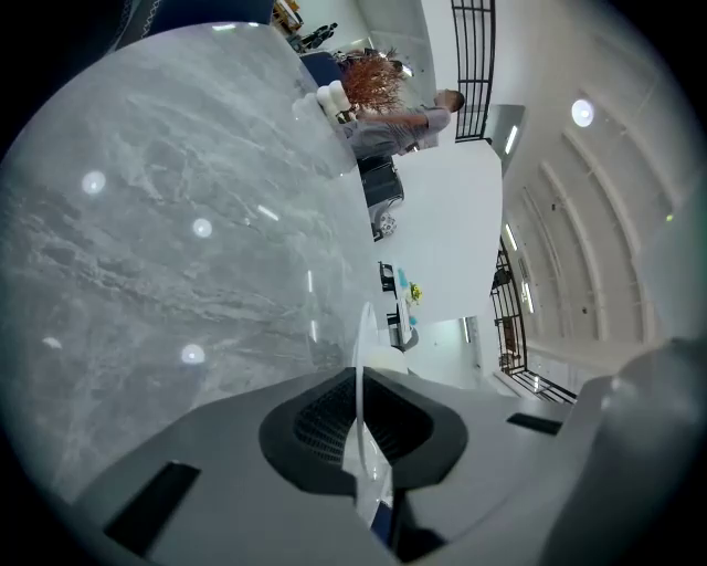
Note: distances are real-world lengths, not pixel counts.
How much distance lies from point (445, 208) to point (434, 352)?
3920 millimetres

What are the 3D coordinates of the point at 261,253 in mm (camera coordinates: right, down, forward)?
(-74, -25, 120)

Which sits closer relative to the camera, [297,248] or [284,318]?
[284,318]

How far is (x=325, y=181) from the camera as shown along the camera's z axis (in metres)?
0.28

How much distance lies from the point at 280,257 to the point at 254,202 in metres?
0.05

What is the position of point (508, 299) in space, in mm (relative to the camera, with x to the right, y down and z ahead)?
(4203, 383, 3609)

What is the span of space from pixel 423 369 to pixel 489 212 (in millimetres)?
4446

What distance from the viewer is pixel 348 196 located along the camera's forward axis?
0.41 metres

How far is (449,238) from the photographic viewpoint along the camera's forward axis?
9.165 feet

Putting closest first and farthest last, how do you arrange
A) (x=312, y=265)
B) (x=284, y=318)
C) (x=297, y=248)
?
(x=284, y=318)
(x=297, y=248)
(x=312, y=265)

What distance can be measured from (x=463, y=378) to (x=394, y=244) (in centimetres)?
450.8

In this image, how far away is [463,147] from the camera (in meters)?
2.86

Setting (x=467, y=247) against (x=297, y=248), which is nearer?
(x=297, y=248)

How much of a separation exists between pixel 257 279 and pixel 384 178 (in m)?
3.21

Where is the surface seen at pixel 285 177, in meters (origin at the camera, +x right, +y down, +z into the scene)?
(-0.079, -0.123, 0.163)

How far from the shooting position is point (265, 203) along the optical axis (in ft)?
0.43

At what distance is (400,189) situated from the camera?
2.70m

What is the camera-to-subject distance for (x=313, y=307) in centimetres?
17.5

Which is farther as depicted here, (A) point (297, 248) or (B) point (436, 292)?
(B) point (436, 292)

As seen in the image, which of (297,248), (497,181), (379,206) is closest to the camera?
(297,248)

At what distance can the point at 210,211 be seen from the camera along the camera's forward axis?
0.264 feet

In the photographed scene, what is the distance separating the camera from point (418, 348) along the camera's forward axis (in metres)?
4.65

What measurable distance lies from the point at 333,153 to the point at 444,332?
5.25 meters
